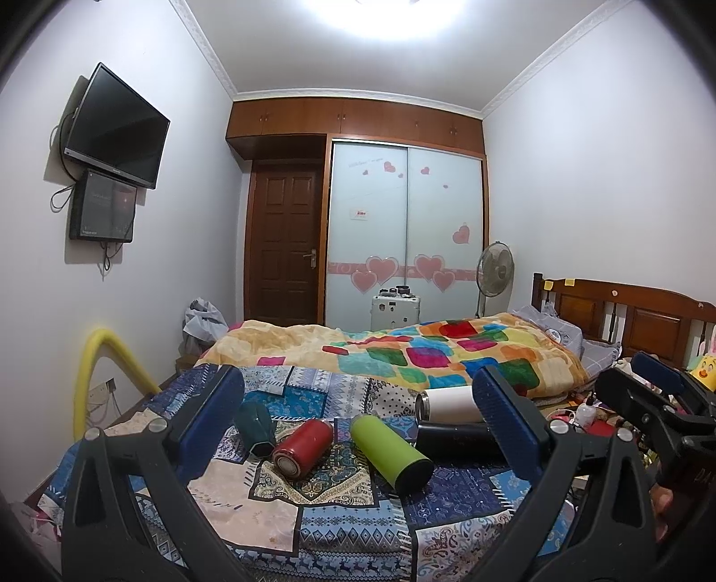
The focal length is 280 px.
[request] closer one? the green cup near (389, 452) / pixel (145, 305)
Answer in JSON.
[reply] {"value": "green cup near (389, 452)"}
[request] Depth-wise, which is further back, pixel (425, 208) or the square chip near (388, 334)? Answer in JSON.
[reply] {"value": null}
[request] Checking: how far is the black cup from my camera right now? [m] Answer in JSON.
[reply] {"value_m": 0.377}
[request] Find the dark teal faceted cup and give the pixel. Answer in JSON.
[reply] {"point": [255, 425]}
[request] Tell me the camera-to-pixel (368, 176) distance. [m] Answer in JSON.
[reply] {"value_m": 2.321}
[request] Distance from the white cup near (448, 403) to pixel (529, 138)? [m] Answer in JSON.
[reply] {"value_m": 2.133}
